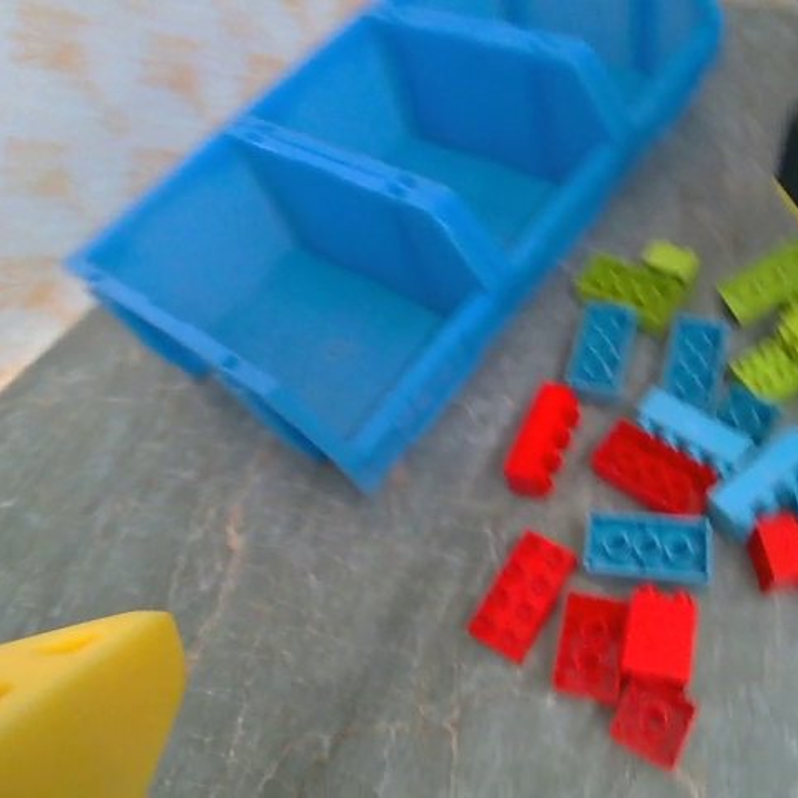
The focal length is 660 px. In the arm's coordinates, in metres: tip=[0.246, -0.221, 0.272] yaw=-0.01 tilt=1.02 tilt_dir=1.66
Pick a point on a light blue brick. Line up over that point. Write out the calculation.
Light blue brick: at (649, 547)
Spot straight below the gripper: (596, 758)
Error right in the picture ≈ 0.036 m
Error up in the picture ≈ 0.097 m
Picture right, in the arm's axes = (cos(yaw), sin(yaw)) = (cos(-0.01), sin(-0.01)) = (1.000, -0.010)
Picture up, in the arm's axes = (-sin(yaw), cos(yaw)) = (0.010, 1.000)
Move = error right · picture right + error up · picture up = 0.036 · (1.000, -0.010) + 0.097 · (0.010, 1.000) = (0.037, 0.097) m
Target = tip + move = (0.246, -0.221) + (0.037, 0.097) = (0.283, -0.124) m
Length of the move = √(0.037² + 0.097²) = 0.104 m
Lined up before the move (within 0.02 m)? 0.104 ≥ 0.02, so no
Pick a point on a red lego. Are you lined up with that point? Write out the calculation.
Red lego: at (509, 619)
Spot straight below the gripper: (596, 758)
Error right in the picture ≈ -0.040 m
Error up in the picture ≈ 0.064 m
Picture right, in the arm's axes = (cos(yaw), sin(yaw)) = (cos(-0.01), sin(-0.01)) = (1.000, -0.010)
Picture up, in the arm's axes = (-sin(yaw), cos(yaw)) = (0.010, 1.000)
Move = error right · picture right + error up · picture up = -0.040 · (1.000, -0.010) + 0.064 · (0.010, 1.000) = (-0.039, 0.064) m
Target = tip + move = (0.246, -0.221) + (-0.039, 0.064) = (0.207, -0.157) m
Length of the move = √((-0.039)² + 0.064²) = 0.075 m
Lined up (within 0.02 m)? 0.075 ≥ 0.02, so no
